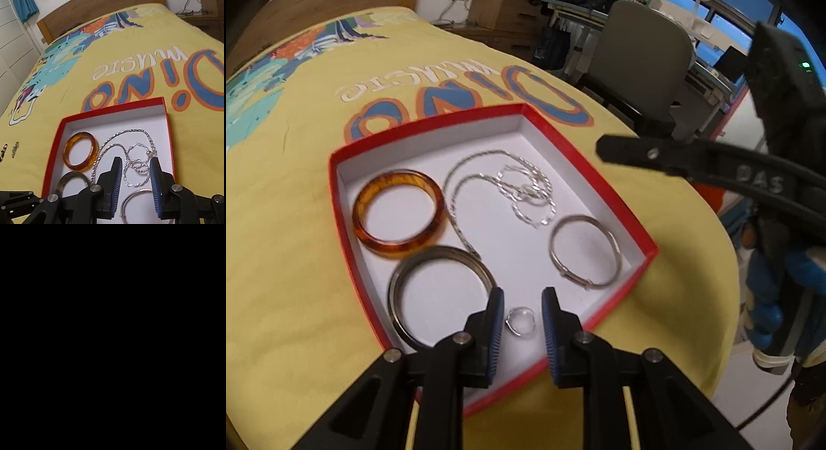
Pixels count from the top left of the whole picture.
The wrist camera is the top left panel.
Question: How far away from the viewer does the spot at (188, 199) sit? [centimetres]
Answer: 5.5

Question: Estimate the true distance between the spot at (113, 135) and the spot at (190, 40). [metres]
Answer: 0.426

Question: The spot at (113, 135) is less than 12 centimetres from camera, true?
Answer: No

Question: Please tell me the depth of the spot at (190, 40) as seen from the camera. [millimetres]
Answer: 394

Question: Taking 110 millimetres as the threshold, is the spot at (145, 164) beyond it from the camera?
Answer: Yes

